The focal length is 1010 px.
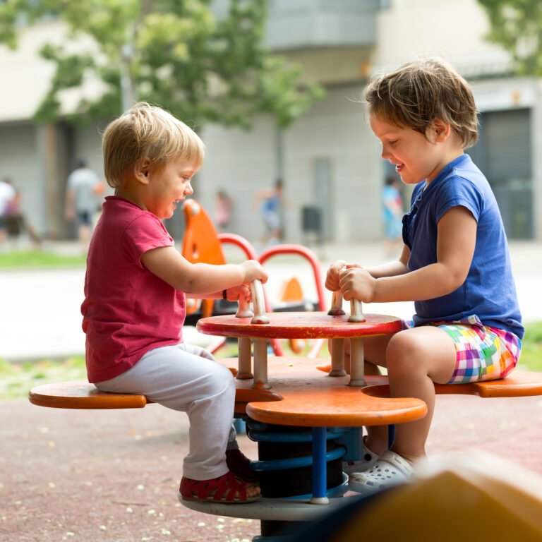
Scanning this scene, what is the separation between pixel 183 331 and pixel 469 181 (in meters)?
6.37

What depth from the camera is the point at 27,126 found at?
112 ft

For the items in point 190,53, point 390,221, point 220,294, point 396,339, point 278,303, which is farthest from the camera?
point 190,53

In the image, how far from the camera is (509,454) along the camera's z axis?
4.77 m

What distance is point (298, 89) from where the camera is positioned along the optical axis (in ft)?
95.3

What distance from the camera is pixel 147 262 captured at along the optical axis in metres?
2.93

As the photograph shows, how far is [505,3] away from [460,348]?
17547mm

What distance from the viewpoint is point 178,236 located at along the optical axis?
3166cm

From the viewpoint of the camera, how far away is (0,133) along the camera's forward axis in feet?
114

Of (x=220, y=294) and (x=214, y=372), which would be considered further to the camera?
(x=220, y=294)

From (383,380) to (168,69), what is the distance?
79.7ft

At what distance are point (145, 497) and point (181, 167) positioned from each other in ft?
5.60

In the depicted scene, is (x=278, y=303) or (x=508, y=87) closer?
(x=278, y=303)

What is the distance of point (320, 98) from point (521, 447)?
22.7 metres

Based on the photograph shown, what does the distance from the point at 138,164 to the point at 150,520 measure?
5.00 feet

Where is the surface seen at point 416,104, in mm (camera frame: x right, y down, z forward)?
(432, -495, 2986)

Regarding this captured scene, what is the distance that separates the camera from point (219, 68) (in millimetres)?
25328

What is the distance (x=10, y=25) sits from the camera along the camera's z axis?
75.4 feet

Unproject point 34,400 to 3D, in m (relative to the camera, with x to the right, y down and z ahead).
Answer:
(-0.72, 0.39, 3.05)

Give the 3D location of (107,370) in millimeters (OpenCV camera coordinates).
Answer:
(-473, 289, 2920)

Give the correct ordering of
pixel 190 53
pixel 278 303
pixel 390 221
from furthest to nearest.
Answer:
1. pixel 190 53
2. pixel 390 221
3. pixel 278 303

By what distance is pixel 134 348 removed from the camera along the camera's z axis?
2.90m

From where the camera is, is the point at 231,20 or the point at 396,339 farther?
the point at 231,20
